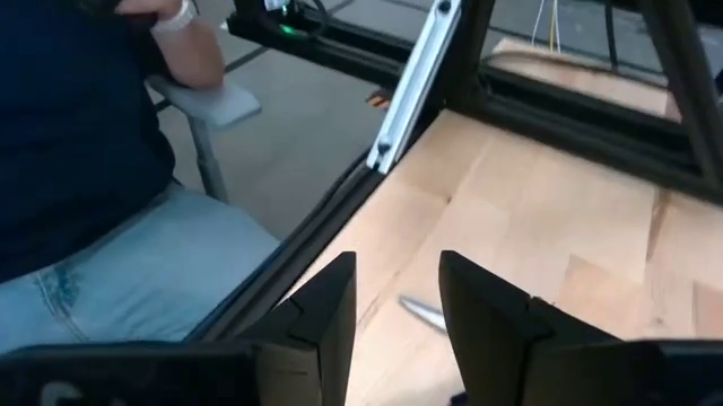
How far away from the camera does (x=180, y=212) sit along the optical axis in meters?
0.52

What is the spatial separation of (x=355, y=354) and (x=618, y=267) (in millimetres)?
180

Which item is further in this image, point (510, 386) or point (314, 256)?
point (314, 256)

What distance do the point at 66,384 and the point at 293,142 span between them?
151.0 centimetres

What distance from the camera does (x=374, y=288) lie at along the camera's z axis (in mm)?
222

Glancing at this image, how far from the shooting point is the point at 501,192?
280 millimetres

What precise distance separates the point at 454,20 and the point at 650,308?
0.24 metres

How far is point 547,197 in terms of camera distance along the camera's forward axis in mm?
278

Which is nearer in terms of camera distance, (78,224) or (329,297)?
(329,297)

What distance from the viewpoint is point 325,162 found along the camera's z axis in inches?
55.96

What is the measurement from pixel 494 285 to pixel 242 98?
0.64 meters

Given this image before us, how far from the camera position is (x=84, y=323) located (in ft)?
1.38

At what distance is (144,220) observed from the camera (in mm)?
494

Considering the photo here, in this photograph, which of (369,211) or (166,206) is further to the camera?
(166,206)

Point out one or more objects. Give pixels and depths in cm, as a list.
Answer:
- seated person (92,169): 43.1 cm

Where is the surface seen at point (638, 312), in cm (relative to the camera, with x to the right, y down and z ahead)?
(16.1, 6.5, 21.7)

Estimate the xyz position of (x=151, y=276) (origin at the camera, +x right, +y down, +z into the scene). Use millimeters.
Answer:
(-268, 91, 452)

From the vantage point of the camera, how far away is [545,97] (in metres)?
0.34
